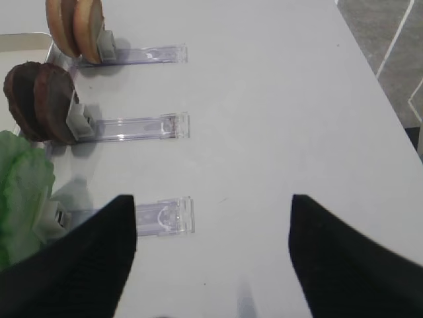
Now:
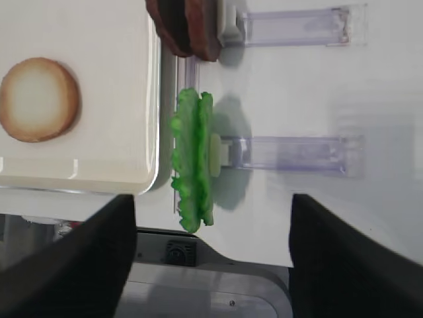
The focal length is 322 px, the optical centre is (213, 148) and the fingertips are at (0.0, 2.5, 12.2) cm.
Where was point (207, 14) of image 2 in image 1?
[53, 94]
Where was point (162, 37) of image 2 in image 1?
[14, 113]
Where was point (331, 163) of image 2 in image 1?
[166, 226]
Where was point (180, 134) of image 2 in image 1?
out of view
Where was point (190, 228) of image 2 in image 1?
out of view
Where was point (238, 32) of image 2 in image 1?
[89, 127]
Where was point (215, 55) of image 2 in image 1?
[63, 136]
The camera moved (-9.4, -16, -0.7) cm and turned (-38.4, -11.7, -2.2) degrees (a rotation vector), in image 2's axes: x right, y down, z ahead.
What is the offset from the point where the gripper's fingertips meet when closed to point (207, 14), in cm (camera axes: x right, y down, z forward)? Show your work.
Same point in image 1: (53, 94)
Lens distortion: small
With the camera's turn undone = (53, 94) rotated by (38.4, 11.7, 2.2) degrees = (87, -194)
Disparity in y = -194 - 14 = -208 px
Pixels from centre = -194 - 148 = -342 px
Depth = (focal length × move down - pixels from centre × move ahead) / disparity = (322 × (-16) - (-342) × (-0.7)) / (-208) = (-5152 - 239.4) / (-208) = -5391.4 / (-208) = 25.9 cm
Right of the camera = (x - centre x) × depth / focal length = (207 - 213) × 25.9 / 322 = -0.5 cm
Down from the camera = (y - centre y) × depth / focal length = (14 - 148) × 25.9 / 322 = -10.8 cm
From the fingertips = (right, down, depth) - fingertips = (-0.5, -10.8, 25.9) - (0.0, 2.5, 12.2) = (-0.5, -13.3, 13.7) cm
Would closing now pinch that exact spot? no
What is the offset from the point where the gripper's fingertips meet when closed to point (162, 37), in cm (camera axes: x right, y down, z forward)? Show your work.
Same point in image 1: (14, 113)
Lens distortion: small
With the camera's turn undone = (14, 113) rotated by (38.4, 11.7, 2.2) degrees = (50, -156)
Disparity in y = -156 - 37 = -193 px
Pixels from centre = -156 - 148 = -304 px
Depth = (focal length × move down - pixels from centre × move ahead) / disparity = (322 × (-16) - (-304) × (-0.7)) / (-193) = (-5152 - 212.8) / (-193) = -5364.8 / (-193) = 27.8 cm
Right of the camera = (x - centre x) × depth / focal length = (162 - 213) × 27.8 / 322 = -4.4 cm
Down from the camera = (y - centre y) × depth / focal length = (37 - 148) × 27.8 / 322 = -9.6 cm
From the fingertips = (right, down, depth) - fingertips = (-4.4, -9.6, 27.8) - (0.0, 2.5, 12.2) = (-4.4, -12.1, 15.6) cm
Would closing now pinch that exact spot? no
